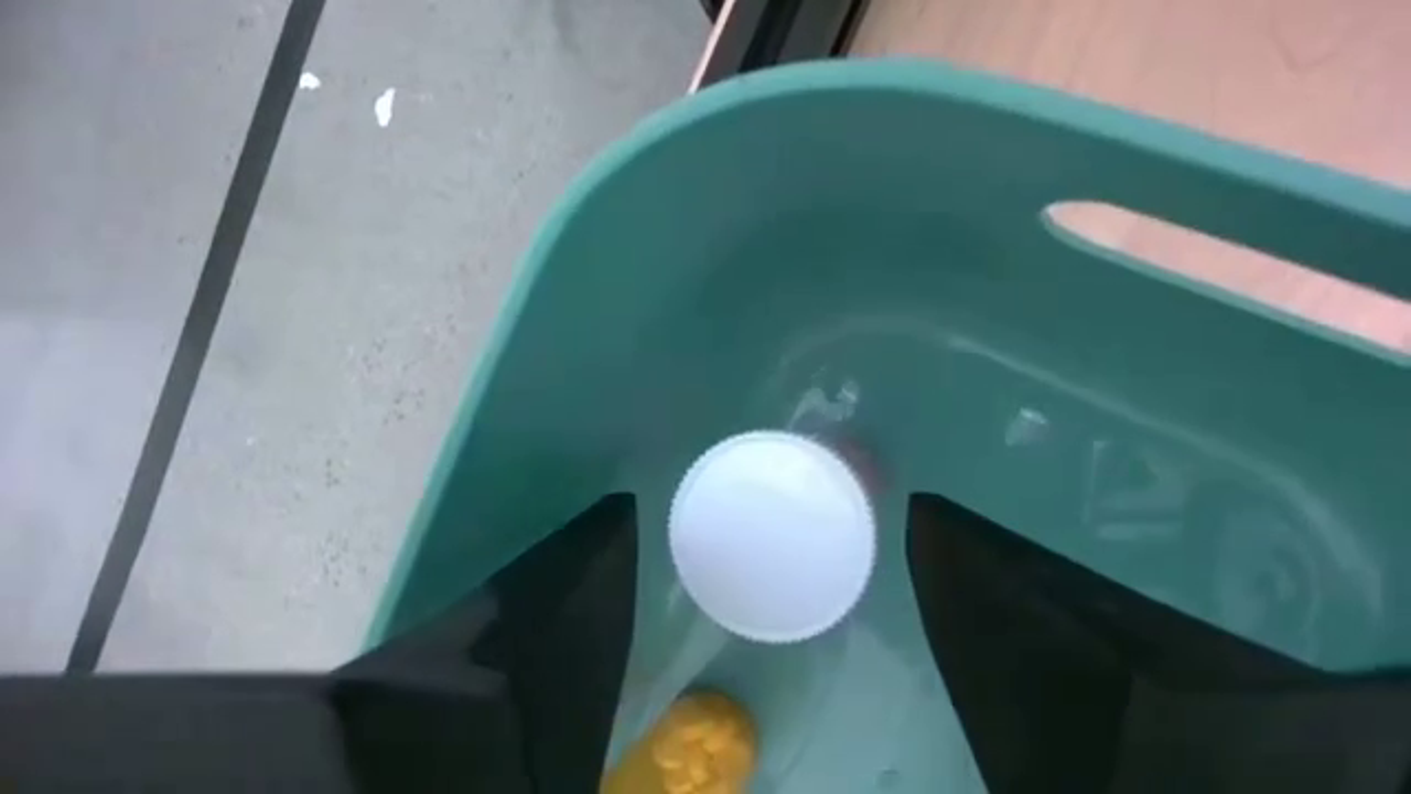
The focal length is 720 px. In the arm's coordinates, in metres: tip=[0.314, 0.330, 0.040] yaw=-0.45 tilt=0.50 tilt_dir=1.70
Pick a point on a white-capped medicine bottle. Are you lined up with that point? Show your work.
White-capped medicine bottle: at (770, 537)
Spot straight below the gripper: (777, 528)
Gap right in the picture ≈ 0.005 m
Gap up in the picture ≈ 0.002 m
Picture right, in the arm's axes = (cos(yaw), sin(yaw)) = (cos(-0.45), sin(-0.45)) = (0.900, -0.435)
Picture up, in the arm's axes = (-sin(yaw), cos(yaw)) = (0.435, 0.900)
Move = gap right × picture right + gap up × picture up = 0.005 × (0.900, -0.435) + 0.002 × (0.435, 0.900) = (0.005, 0.000) m
Target = tip + move = (0.314, 0.330) + (0.005, 0.000) = (0.319, 0.330) m
Distance to move = √(0.005² + 0.000²) = 0.005 m
Lined up (within 0.02 m)? 0.005 < 0.02, so yes
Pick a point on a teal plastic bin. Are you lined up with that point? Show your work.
Teal plastic bin: at (660, 287)
Spot straight below the gripper: (777, 528)
Gap right in the picture ≈ -0.011 m
Gap up in the picture ≈ 0.034 m
Picture right, in the arm's axes = (cos(yaw), sin(yaw)) = (cos(-0.45), sin(-0.45)) = (0.900, -0.435)
Picture up, in the arm's axes = (-sin(yaw), cos(yaw)) = (0.435, 0.900)
Move = gap right × picture right + gap up × picture up = -0.011 × (0.900, -0.435) + 0.034 × (0.435, 0.900) = (0.005, 0.035) m
Target = tip + move = (0.314, 0.330) + (0.005, 0.035) = (0.319, 0.365) m
Distance to move = √(0.005² + 0.035²) = 0.035 m
Lined up (within 0.02 m)? 0.035 ≥ 0.02, so no
